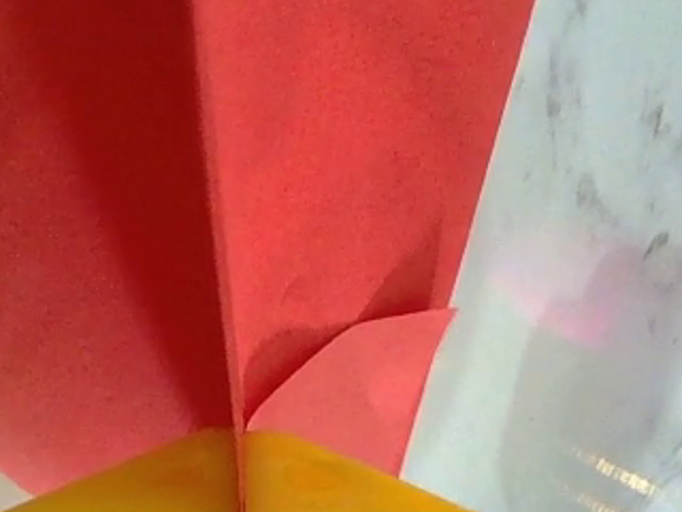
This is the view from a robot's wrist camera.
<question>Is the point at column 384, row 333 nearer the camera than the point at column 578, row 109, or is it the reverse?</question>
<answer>point at column 384, row 333</answer>
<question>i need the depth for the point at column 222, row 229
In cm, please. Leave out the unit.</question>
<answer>10.4</answer>
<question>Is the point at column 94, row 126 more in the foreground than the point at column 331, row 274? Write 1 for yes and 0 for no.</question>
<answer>1</answer>
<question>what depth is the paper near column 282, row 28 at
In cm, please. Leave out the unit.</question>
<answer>10.0</answer>
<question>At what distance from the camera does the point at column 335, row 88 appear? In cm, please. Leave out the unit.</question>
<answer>11.1</answer>
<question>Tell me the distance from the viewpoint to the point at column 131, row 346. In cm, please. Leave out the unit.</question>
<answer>9.8</answer>
